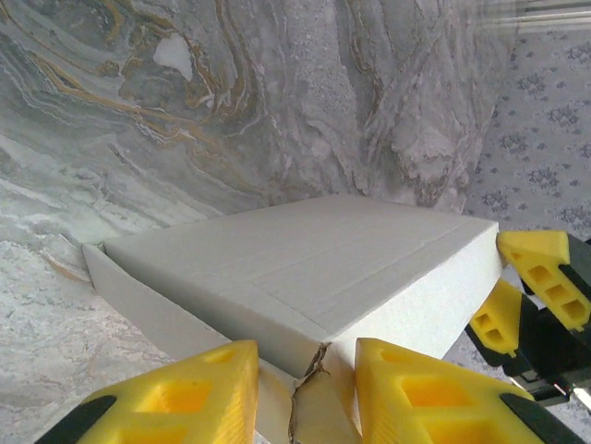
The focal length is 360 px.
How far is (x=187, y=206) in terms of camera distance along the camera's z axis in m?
0.202

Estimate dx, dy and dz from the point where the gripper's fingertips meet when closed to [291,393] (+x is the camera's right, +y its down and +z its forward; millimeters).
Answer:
(-3, 8, -3)

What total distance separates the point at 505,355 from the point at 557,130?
589 millimetres

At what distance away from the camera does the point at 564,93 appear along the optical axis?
2.128 ft

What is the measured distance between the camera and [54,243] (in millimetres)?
155

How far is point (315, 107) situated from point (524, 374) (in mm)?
225

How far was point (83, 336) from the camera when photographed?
17.5 cm

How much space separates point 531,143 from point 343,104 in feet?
1.806

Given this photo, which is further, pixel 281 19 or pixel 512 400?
pixel 281 19

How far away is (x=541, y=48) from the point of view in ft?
2.233

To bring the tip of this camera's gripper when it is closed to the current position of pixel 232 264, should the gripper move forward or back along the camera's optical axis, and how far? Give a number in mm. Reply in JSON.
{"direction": "forward", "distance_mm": 51}

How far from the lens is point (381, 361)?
0.075 meters

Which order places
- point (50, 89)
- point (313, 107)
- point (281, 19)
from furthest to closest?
1. point (313, 107)
2. point (281, 19)
3. point (50, 89)

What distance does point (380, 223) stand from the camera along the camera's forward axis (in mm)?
213

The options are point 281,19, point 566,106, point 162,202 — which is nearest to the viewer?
point 162,202

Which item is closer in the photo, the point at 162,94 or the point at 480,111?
the point at 162,94

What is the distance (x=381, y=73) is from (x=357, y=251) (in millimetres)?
220

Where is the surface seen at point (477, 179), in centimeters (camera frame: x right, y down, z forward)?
(35.0, -8.4, 71.0)

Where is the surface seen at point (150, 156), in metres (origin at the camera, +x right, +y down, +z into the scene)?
(-0.074, -0.032, 0.178)

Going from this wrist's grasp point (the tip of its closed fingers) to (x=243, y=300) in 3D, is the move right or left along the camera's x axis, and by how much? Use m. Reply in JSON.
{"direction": "left", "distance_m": 0.019}

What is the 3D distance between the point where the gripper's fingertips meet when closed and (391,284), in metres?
0.049

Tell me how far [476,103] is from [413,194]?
0.709 ft

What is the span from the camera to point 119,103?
0.527ft

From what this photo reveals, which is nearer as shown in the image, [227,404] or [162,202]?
[227,404]

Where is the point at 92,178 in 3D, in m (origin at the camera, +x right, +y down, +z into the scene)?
(-0.092, -0.020, 0.160)

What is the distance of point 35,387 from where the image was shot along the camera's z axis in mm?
164

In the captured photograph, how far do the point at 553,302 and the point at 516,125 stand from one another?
0.595 meters
